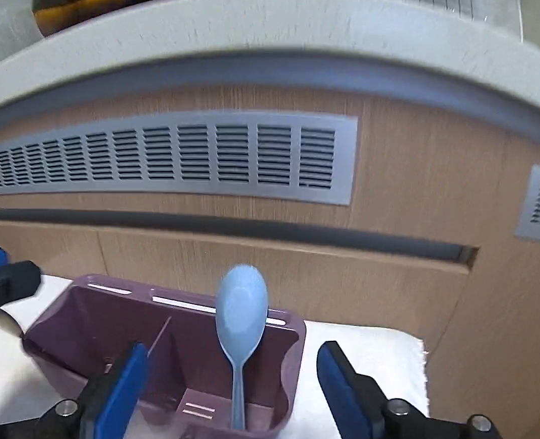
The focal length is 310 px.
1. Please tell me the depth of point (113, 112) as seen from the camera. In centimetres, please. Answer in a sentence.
The estimated depth of point (113, 112) from the camera is 27.1 centimetres.
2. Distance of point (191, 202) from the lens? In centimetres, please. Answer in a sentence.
Point (191, 202) sits 30.2 centimetres from the camera.
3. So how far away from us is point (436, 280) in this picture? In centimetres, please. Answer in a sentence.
In this image, the depth of point (436, 280) is roughly 29.3 centimetres.
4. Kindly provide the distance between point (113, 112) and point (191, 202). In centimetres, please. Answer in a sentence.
The segment joining point (113, 112) and point (191, 202) has a length of 12.5 centimetres.
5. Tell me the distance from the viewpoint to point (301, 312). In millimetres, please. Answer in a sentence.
From where the picture was taken, point (301, 312) is about 336 millimetres away.
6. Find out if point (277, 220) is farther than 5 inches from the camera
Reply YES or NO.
YES
